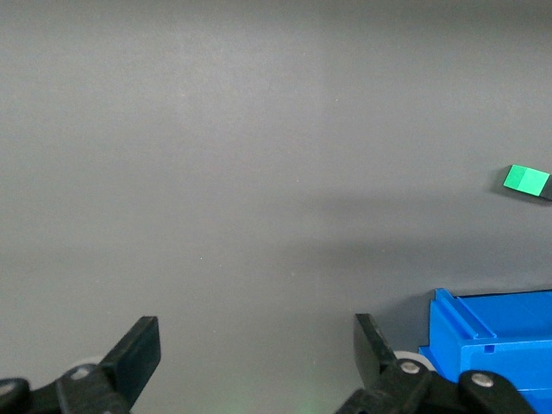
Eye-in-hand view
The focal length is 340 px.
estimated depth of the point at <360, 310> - 23.0 inches
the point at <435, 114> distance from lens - 19.9 inches
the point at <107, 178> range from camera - 21.4 inches
